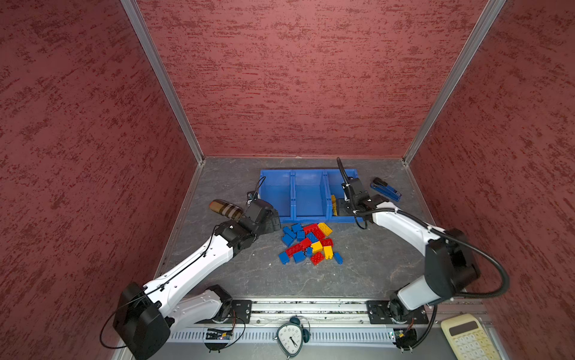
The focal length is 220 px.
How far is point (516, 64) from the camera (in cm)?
66.3
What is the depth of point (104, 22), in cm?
64.0
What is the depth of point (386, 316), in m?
0.74
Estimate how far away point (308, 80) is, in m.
0.91
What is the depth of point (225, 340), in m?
0.73
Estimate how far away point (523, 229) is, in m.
0.64
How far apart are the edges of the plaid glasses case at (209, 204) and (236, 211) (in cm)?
14.0
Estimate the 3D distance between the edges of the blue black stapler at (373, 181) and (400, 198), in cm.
15.0
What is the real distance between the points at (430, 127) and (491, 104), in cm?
32.7
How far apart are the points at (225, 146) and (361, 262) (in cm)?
90.7
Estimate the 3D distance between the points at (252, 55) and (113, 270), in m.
0.88
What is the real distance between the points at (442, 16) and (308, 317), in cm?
113.0
